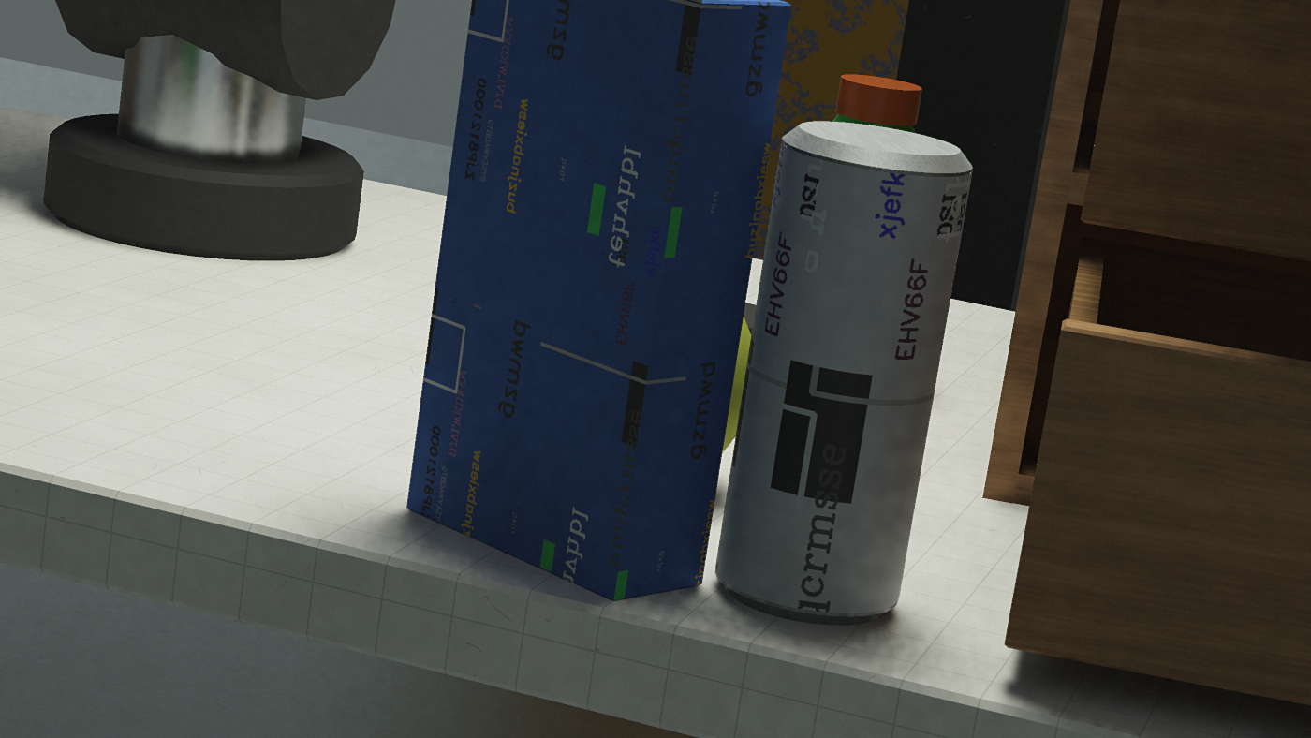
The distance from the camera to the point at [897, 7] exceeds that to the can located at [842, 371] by 3284 mm.
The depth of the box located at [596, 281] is 794 mm.
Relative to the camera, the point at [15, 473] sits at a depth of 841 mm.
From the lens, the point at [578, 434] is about 803 mm away.
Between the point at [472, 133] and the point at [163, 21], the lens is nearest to the point at [472, 133].
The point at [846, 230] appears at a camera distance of 777 mm.
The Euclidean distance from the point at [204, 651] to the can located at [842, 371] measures 2095 mm.
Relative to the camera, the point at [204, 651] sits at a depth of 2804 mm.
